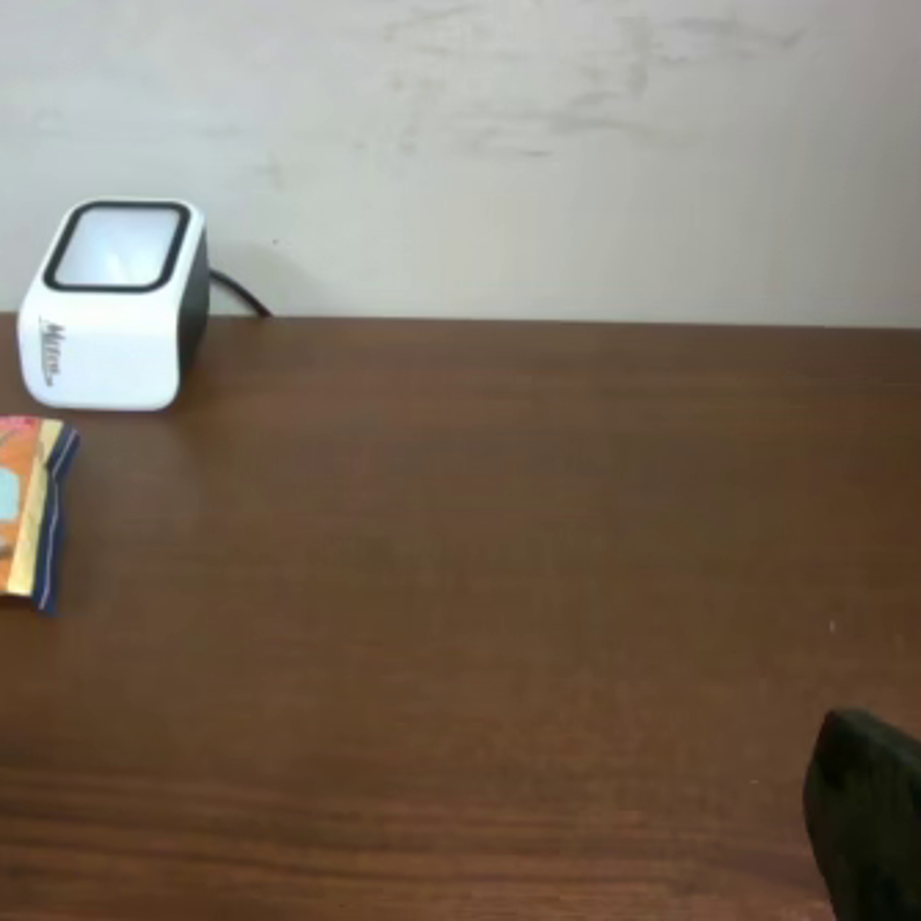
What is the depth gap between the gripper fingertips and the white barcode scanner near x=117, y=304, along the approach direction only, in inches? About 15.7 inches.
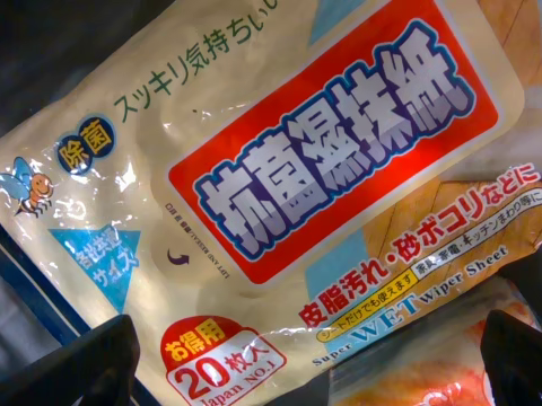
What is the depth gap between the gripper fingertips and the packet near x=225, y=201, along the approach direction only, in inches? About 0.9 inches.
